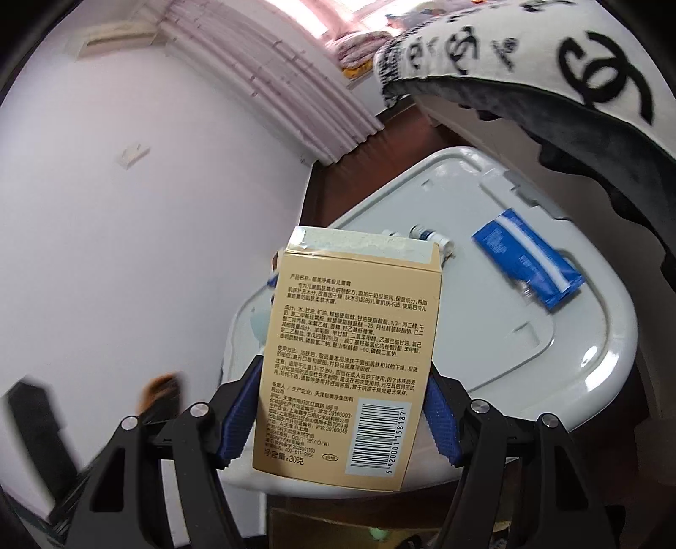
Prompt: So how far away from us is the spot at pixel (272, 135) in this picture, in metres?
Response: Roughly 1.712 metres from the viewpoint.

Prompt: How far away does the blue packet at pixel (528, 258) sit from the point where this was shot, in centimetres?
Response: Roughly 19.3 centimetres from the viewpoint.

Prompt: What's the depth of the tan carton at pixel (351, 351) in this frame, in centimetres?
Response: That's 9.5 centimetres.

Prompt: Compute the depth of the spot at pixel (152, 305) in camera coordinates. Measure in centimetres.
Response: I'd say 61.5 centimetres.

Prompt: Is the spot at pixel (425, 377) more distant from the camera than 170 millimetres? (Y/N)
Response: N.

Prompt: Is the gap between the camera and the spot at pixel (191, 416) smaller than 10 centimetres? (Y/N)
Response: Y.

